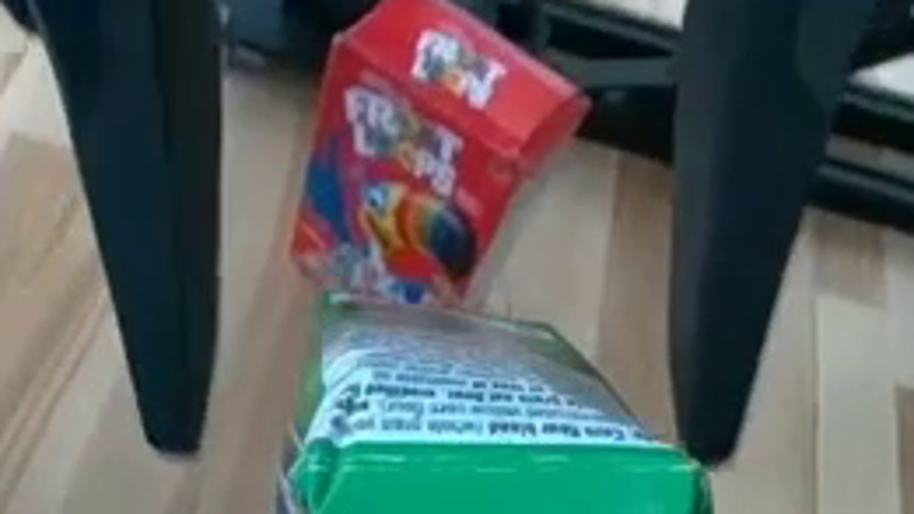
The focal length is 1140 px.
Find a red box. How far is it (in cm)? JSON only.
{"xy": [442, 113], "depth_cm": 35.4}
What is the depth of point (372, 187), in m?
0.395
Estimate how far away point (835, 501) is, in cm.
44.8
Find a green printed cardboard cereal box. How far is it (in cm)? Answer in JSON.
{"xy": [499, 512], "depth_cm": 8.5}
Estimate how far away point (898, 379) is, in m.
0.489
